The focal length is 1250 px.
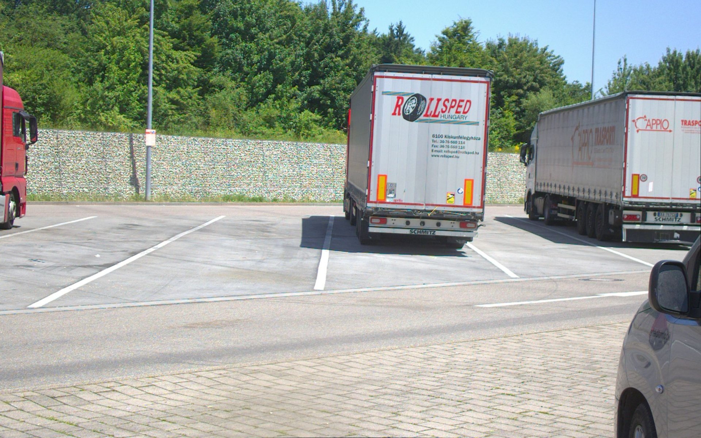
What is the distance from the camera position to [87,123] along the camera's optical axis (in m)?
48.6

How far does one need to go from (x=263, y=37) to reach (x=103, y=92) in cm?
1013

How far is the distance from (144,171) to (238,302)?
106ft

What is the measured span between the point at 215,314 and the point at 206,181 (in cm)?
3575

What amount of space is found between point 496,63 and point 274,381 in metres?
64.3

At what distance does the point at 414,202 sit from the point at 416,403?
18565 mm

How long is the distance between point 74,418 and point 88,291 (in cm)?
1024

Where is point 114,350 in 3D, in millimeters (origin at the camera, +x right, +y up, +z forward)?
(-2121, -1226, 11376)

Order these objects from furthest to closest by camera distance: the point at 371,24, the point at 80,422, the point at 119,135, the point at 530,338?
1. the point at 371,24
2. the point at 119,135
3. the point at 530,338
4. the point at 80,422

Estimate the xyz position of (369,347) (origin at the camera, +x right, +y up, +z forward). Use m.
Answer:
(0.20, -1.25, 11.86)

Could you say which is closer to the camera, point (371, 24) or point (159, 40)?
point (159, 40)

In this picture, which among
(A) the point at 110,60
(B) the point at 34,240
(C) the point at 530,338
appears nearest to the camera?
(C) the point at 530,338

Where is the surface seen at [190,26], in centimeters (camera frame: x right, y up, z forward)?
(-694, 824, 5514)

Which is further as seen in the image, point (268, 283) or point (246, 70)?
point (246, 70)

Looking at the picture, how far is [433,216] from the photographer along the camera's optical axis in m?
30.2

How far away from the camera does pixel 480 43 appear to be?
6992cm

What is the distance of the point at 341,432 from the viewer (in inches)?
284

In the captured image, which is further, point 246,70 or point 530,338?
point 246,70

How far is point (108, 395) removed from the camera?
8.04 metres

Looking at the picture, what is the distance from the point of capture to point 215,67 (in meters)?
56.2

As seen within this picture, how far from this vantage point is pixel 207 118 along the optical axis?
53323 millimetres

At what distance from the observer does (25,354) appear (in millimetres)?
11071

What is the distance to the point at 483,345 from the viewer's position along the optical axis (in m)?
11.1
